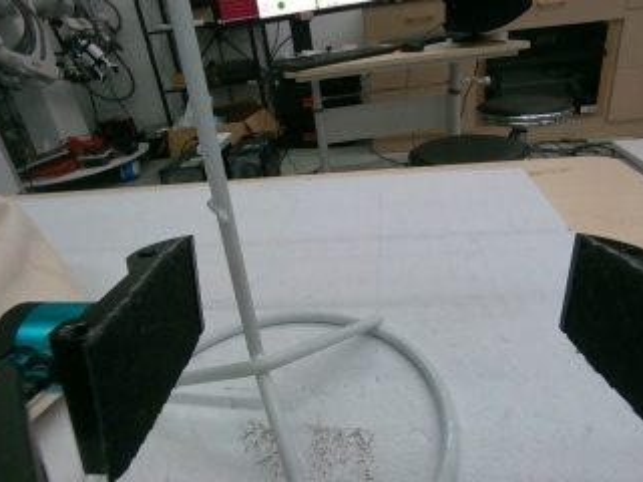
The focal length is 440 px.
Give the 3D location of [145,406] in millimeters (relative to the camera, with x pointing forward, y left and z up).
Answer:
(81, 32, -30)

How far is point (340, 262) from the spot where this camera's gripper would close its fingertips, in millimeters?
167

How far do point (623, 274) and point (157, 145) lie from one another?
335.1cm

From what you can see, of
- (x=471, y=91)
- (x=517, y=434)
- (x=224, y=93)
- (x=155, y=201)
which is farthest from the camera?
(x=224, y=93)

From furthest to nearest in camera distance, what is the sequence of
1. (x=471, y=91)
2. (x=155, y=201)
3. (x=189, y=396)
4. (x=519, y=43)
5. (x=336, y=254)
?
(x=471, y=91) > (x=519, y=43) > (x=155, y=201) > (x=336, y=254) > (x=189, y=396)

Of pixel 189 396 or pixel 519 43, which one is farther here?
pixel 519 43

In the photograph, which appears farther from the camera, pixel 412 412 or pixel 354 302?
pixel 354 302

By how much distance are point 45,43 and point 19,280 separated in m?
2.971

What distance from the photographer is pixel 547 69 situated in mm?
2395

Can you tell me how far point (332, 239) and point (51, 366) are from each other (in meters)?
0.245

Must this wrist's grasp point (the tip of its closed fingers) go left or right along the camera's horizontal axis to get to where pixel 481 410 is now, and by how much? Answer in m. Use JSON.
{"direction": "right", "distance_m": 0.049}

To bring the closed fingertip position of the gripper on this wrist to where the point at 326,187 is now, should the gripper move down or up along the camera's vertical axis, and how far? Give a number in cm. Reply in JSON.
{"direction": "up", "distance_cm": 5.5}

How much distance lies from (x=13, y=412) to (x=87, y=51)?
10.608 ft

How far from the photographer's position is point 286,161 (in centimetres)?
273.5

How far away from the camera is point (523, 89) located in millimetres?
2454

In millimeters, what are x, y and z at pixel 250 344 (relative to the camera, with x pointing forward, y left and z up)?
(160, 26, -38)

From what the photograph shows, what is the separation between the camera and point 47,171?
252.4 centimetres

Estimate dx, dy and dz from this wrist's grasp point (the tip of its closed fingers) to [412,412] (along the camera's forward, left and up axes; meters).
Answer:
(0.056, -0.023, -0.060)

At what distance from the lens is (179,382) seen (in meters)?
0.195

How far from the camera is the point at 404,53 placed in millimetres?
1475

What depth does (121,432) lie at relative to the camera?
73 mm

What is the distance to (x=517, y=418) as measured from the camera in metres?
0.159

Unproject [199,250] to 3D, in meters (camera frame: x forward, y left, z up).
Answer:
(0.321, 0.088, -0.006)

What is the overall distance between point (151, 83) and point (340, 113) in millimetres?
1903

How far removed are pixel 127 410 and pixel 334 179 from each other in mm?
357

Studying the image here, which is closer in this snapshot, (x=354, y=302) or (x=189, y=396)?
(x=189, y=396)

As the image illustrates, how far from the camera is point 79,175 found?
2579 mm
